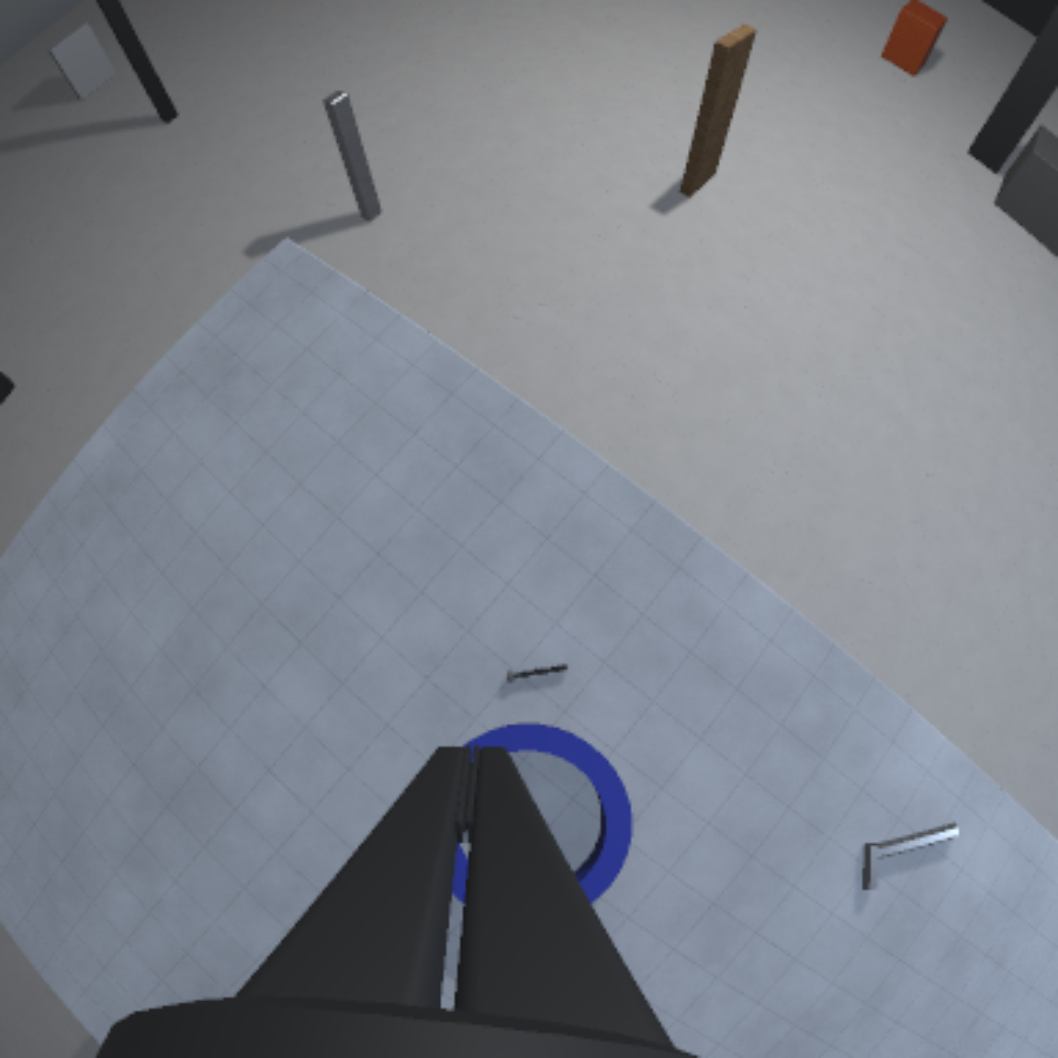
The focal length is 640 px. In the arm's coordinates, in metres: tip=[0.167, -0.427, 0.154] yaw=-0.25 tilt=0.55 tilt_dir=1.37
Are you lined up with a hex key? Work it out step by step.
Hex key: at (899, 847)
Spot straight below the gripper: (507, 727)
Error right in the picture ≈ 0.218 m
Error up in the picture ≈ -0.083 m
Picture right, in the arm's axes = (cos(yaw), sin(yaw)) = (cos(-0.25), sin(-0.25)) = (0.969, -0.247)
Picture up, in the arm's axes = (-sin(yaw), cos(yaw)) = (0.247, 0.969)
Move = error right × picture right + error up × picture up = 0.218 × (0.969, -0.247) + (-0.083) × (0.247, 0.969) = (0.191, -0.134) m
Target = tip + move = (0.167, -0.427) + (0.191, -0.134) = (0.358, -0.561) m
Length of the move = √(0.191² + (-0.134)²) = 0.233 m
Lined up (within 0.02 m)? 0.233 ≥ 0.02, so no
